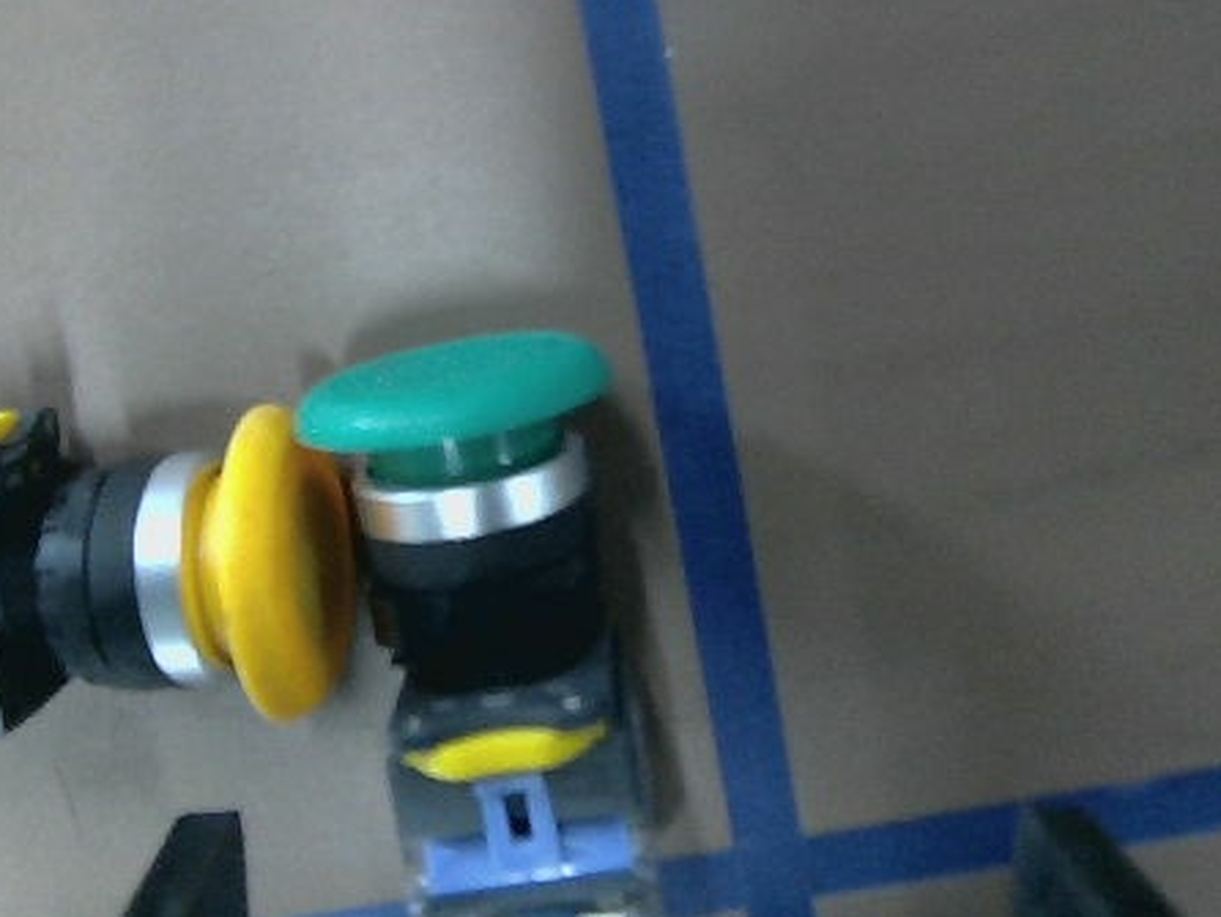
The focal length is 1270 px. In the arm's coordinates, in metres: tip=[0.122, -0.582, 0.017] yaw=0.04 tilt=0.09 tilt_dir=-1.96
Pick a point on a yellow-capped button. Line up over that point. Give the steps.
Yellow-capped button: pixel (69, 584)
Going straight down, the gripper lands at: (636, 824)
Gap right in the image ≈ -0.069 m
Gap up in the image ≈ 0.034 m
Image right, in the arm's axes = (cos(yaw), sin(yaw)) = (cos(0.04), sin(0.04)) = (0.999, 0.040)
Image up, in the arm's axes = (-sin(yaw), cos(yaw)) = (-0.040, 0.999)
Move = gap right · image right + gap up · image up = -0.069 · (0.999, 0.040) + 0.034 · (-0.040, 0.999) = (-0.070, 0.031) m
New position = tip + move = (0.122, -0.582) + (-0.070, 0.031) = (0.052, -0.551) m
Distance to move = √((-0.070)² + 0.031²) = 0.077 m
Lined up to begin with (within 0.02 m)? 0.077 ≥ 0.02, so no
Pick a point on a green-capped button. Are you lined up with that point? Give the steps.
Green-capped button: pixel (477, 526)
Going straight down, the gripper lands at: (636, 824)
Gap right in the image ≈ -0.019 m
Gap up in the image ≈ 0.042 m
Image right, in the arm's axes = (cos(yaw), sin(yaw)) = (cos(0.04), sin(0.04)) = (0.999, 0.040)
Image up, in the arm's axes = (-sin(yaw), cos(yaw)) = (-0.040, 0.999)
Move = gap right · image right + gap up · image up = -0.019 · (0.999, 0.040) + 0.042 · (-0.040, 0.999) = (-0.021, 0.041) m
New position = tip + move = (0.122, -0.582) + (-0.021, 0.041) = (0.101, -0.541) m
Distance to move = √((-0.021)² + 0.041²) = 0.046 m
Lined up (within 0.02 m)? 0.046 ≥ 0.02, so no
